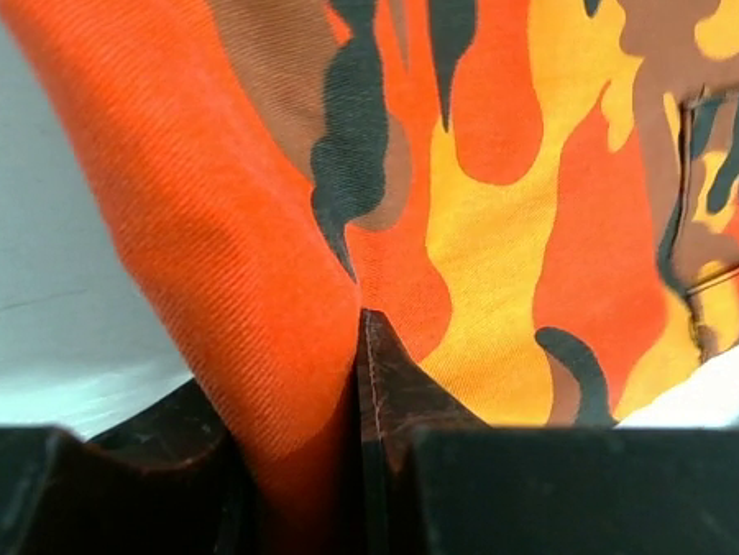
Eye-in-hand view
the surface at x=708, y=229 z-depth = 9.7 in.
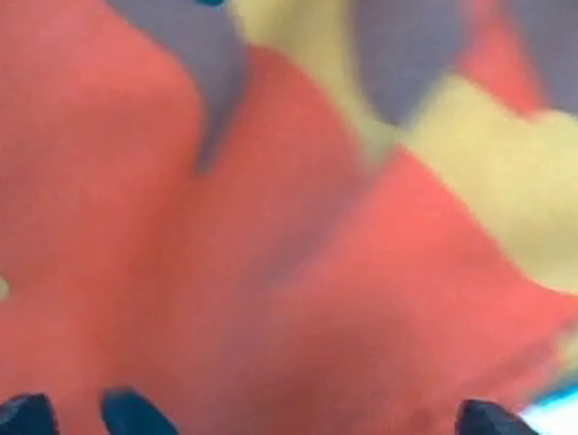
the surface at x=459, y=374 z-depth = 6.9 in.
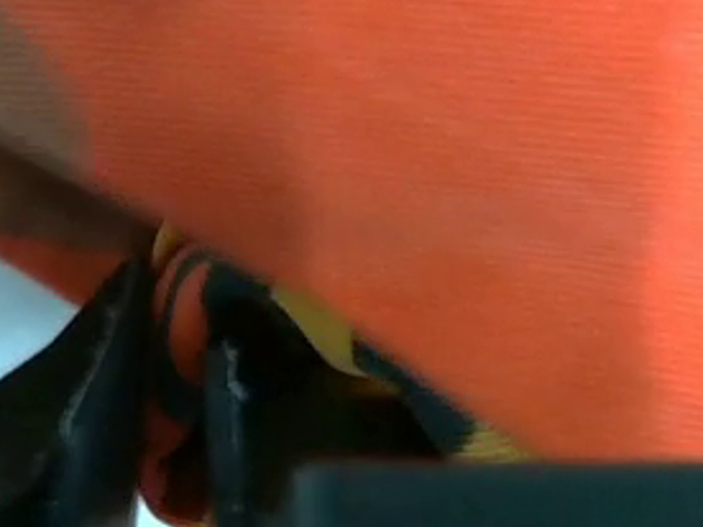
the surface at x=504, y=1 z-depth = 3.5 in.
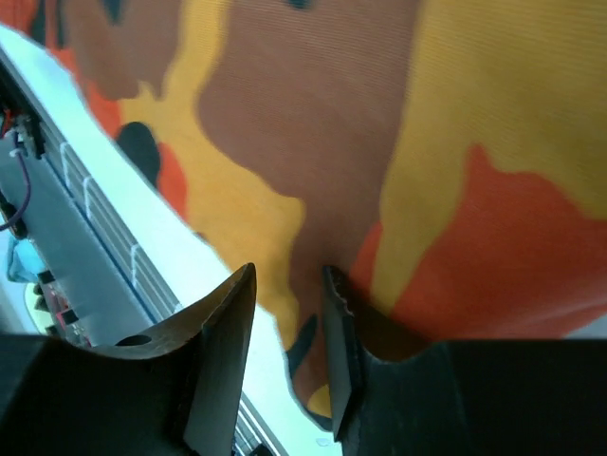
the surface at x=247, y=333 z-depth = 5.0 in.
